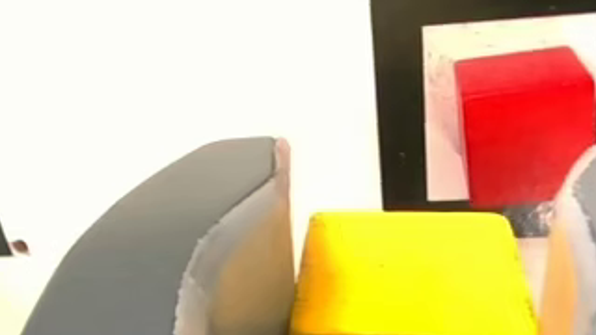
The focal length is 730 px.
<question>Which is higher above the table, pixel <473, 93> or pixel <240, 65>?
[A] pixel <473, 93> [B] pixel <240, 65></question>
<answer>A</answer>
